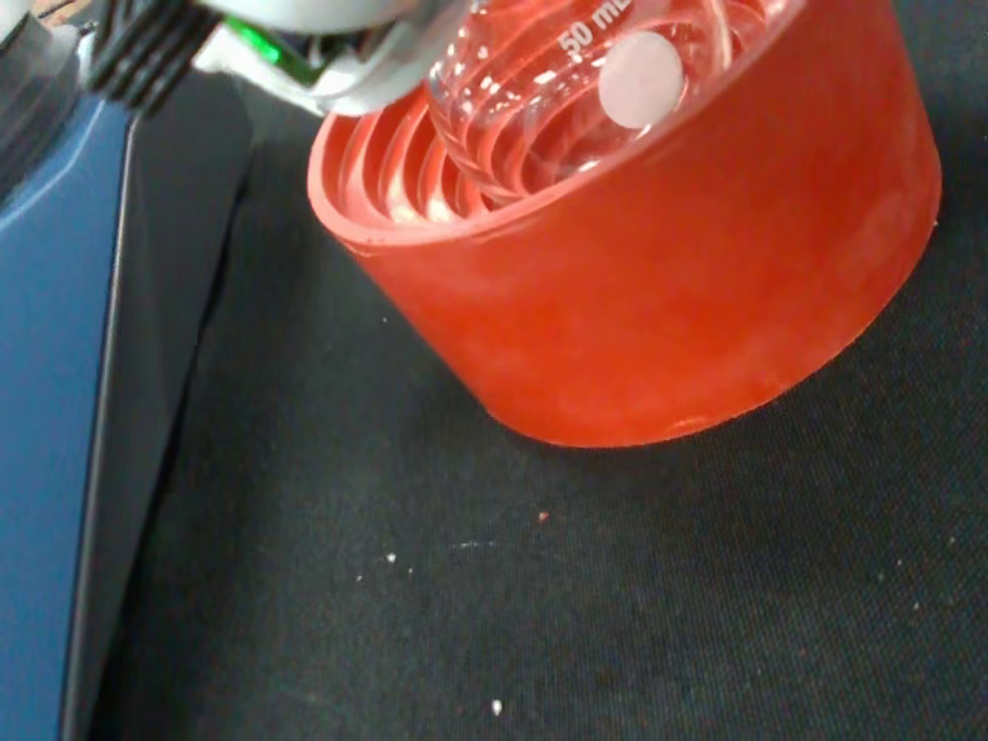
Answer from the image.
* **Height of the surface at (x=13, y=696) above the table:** 0.027 m
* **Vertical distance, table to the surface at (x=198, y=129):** 0.026 m
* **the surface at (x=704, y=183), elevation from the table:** 0.039 m
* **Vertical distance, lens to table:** 0.109 m
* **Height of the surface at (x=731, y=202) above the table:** 0.034 m
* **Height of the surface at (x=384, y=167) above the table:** 0.039 m
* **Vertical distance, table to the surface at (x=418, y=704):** 0.000 m
